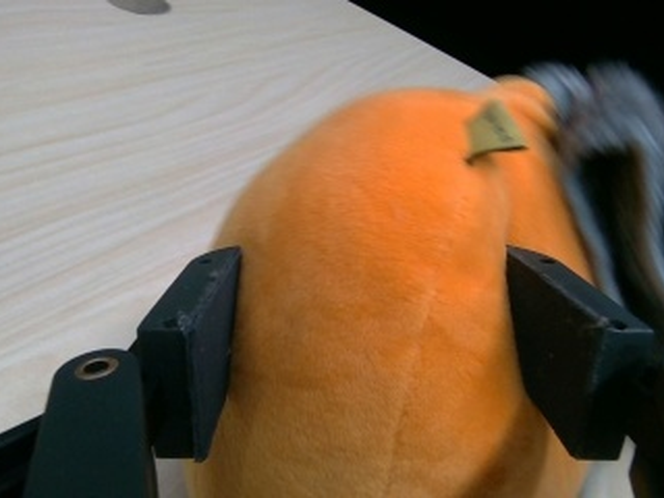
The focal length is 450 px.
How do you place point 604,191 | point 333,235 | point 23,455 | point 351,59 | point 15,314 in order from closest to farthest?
1. point 23,455
2. point 333,235
3. point 604,191
4. point 15,314
5. point 351,59

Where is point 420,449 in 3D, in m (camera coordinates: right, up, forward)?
(0.014, -0.032, 0.072)

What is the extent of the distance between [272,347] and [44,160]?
20.0 cm

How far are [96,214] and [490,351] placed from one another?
0.615ft

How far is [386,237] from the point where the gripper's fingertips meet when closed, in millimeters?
35

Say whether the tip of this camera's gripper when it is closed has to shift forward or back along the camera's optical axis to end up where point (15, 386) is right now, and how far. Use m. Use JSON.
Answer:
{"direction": "forward", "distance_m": 0.032}

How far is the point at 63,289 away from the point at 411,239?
0.503 ft

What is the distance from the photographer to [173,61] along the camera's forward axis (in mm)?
320

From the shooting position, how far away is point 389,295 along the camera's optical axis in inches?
3.01

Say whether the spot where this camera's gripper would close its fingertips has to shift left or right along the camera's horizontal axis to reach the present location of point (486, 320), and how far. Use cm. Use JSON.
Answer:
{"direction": "right", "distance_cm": 1.9}

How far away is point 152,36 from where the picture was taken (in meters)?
0.338

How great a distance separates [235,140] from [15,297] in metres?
0.148

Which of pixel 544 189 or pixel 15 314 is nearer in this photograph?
pixel 544 189

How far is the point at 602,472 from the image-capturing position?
0.177 m

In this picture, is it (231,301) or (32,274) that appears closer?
(231,301)

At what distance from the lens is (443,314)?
0.081m

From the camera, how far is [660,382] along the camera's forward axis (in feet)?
0.201

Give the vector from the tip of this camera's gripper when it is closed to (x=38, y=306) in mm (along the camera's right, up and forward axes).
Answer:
(-119, -14, 53)

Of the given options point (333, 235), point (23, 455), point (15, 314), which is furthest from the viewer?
point (15, 314)

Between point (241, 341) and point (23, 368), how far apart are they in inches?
4.34

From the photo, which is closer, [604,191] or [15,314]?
[604,191]

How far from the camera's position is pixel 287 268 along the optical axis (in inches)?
3.32

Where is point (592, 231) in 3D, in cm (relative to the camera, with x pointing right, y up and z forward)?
(6.0, 0.4, 10.3)

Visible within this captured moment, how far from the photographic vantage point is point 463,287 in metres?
0.080

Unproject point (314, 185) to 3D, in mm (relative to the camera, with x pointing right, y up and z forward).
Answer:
(-3, 12, 88)

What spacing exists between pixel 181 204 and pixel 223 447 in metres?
0.160

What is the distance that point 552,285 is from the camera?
78mm
